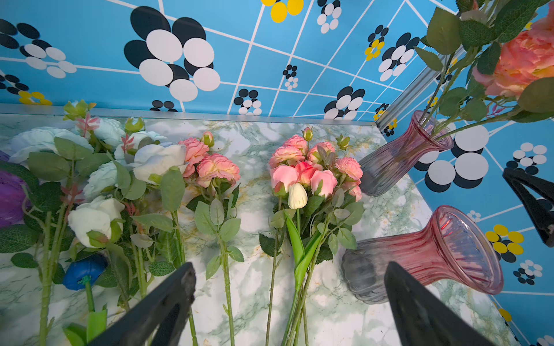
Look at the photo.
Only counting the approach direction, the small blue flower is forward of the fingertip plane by 9.3 cm.
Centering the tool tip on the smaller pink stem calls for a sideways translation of 13.3 cm left.
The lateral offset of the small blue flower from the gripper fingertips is 24.4 cm left.
